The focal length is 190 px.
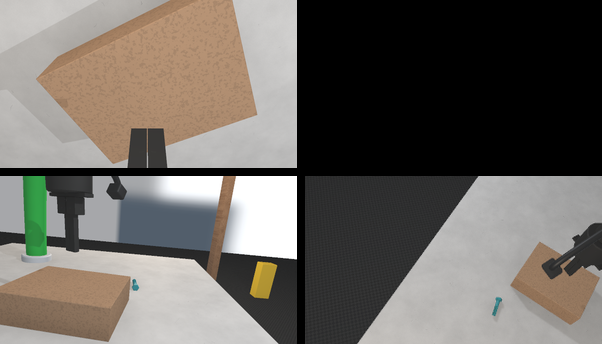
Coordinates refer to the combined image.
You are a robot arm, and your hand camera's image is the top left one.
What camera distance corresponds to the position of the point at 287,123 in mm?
302

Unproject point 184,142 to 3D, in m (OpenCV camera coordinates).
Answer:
(0.060, 0.098, 0.317)

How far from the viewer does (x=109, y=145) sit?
234 millimetres

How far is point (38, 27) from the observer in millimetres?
213

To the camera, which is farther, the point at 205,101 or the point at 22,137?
the point at 22,137

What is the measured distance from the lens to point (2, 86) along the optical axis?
9.88 inches

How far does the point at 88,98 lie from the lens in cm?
19.7

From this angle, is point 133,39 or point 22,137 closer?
point 133,39

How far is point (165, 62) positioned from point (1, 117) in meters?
0.26

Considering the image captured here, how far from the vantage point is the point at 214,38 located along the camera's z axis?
16.8 centimetres

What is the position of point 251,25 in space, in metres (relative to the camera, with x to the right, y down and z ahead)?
(0.119, -0.068, 0.219)

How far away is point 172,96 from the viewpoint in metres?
0.20

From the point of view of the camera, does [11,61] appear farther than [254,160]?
No

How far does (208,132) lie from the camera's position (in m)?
0.31

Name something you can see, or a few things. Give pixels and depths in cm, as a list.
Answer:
- box (156, 76): 18.6 cm

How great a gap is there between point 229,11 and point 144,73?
0.09 meters

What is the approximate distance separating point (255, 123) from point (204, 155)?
0.10m

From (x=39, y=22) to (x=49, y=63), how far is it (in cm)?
5.0
